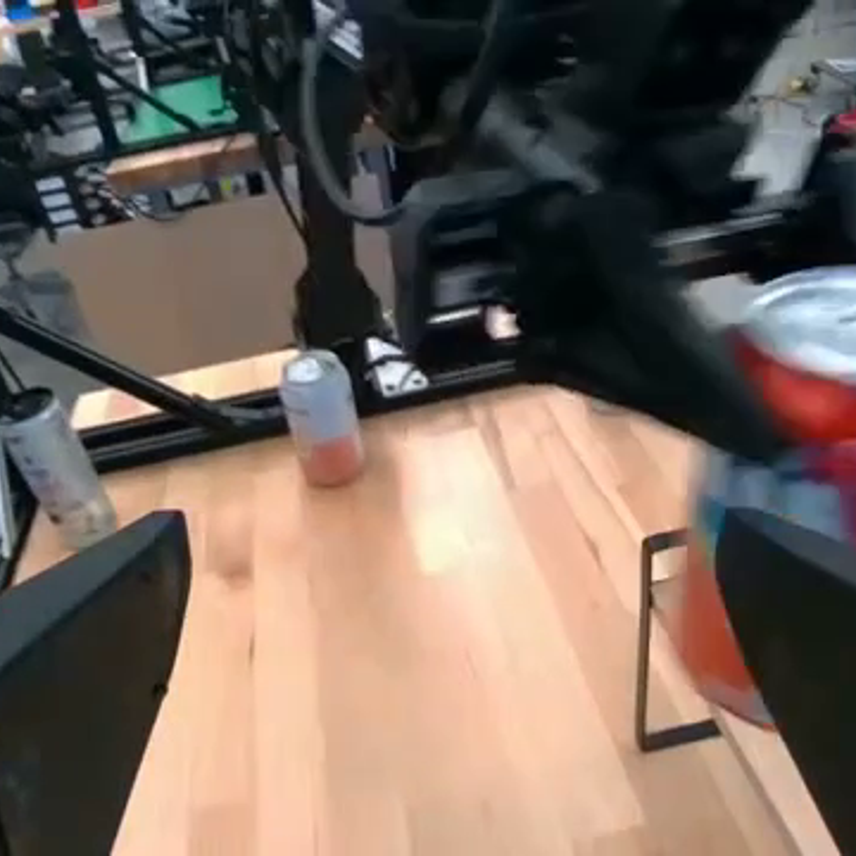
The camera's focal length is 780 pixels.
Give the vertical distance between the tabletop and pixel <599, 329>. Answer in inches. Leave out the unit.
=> 14.4
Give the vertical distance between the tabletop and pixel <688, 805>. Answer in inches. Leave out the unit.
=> 0.0
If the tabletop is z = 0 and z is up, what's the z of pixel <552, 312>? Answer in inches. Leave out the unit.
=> 14.6
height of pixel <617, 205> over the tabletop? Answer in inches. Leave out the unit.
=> 15.7
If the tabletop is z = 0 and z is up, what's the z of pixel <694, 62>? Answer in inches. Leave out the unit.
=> 16.5
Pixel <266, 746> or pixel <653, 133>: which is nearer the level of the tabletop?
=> pixel <266, 746>
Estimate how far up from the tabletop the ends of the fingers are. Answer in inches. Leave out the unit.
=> 15.5
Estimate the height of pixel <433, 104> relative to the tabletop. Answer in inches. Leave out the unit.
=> 15.4
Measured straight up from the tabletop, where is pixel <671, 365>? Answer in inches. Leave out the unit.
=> 14.4
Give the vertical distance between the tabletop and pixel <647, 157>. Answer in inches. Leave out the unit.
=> 15.5
